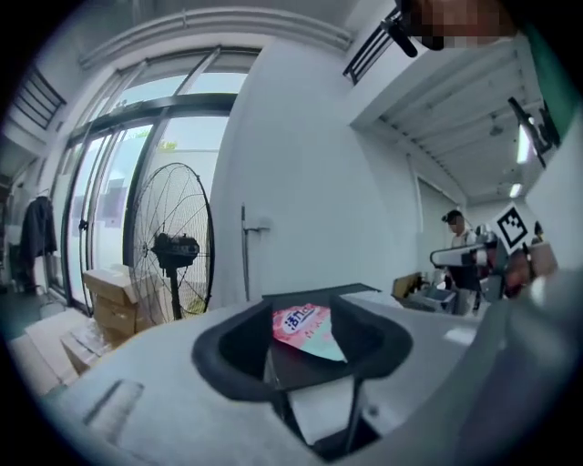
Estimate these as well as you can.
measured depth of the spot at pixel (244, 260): 80.3 cm.
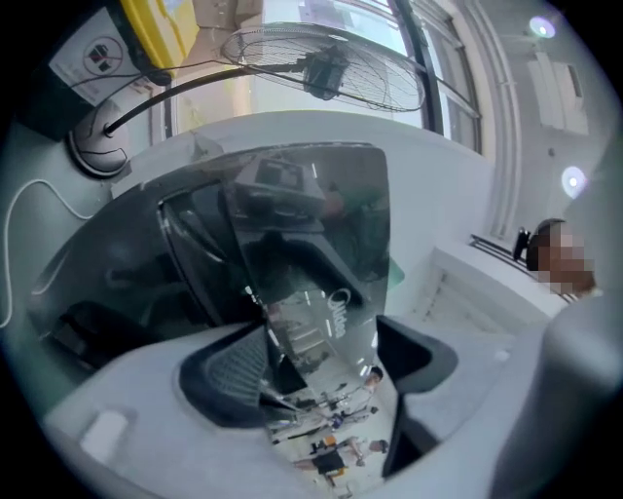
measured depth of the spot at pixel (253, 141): 58.1 cm.
